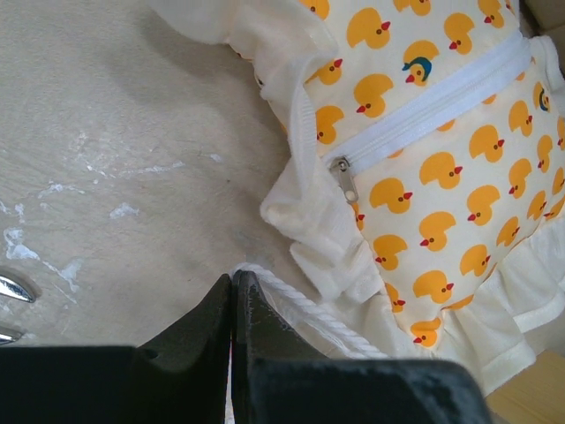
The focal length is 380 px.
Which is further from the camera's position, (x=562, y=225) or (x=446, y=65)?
(x=562, y=225)

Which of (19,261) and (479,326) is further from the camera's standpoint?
(479,326)

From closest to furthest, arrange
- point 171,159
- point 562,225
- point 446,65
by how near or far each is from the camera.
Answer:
1. point 446,65
2. point 171,159
3. point 562,225

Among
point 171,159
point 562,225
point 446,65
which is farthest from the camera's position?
point 562,225

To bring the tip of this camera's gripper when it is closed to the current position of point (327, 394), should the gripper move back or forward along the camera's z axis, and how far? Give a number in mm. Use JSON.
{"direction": "back", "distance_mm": 116}

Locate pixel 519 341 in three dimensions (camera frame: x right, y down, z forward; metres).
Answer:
(0.118, 0.065, 0.195)

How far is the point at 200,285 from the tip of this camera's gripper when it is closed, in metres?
0.050

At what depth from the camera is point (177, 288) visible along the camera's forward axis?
186mm

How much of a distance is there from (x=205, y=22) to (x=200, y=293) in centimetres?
12.3

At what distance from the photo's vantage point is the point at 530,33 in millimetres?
235

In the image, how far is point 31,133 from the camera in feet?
0.527

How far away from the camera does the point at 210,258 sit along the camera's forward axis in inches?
7.47

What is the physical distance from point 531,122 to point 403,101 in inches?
2.46

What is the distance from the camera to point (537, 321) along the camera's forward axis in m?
0.202

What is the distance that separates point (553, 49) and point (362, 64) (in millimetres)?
137

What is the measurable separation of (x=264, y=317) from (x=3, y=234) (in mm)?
136

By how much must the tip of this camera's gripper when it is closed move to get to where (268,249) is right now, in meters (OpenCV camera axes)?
(0.010, -0.006, 0.052)

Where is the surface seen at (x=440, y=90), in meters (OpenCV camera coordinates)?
(0.061, -0.047, 0.150)

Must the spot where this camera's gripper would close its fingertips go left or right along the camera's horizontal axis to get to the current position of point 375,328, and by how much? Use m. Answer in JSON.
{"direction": "right", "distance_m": 0.059}

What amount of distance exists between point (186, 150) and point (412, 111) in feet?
0.336

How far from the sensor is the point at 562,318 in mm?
268

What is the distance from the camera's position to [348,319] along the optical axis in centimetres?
18.2

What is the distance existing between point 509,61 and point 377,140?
2.51 inches

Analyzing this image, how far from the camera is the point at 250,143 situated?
0.628 ft

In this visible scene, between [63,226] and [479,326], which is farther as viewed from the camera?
[479,326]

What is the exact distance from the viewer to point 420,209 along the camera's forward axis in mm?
159

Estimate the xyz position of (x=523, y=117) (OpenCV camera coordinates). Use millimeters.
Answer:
(100, -40, 163)
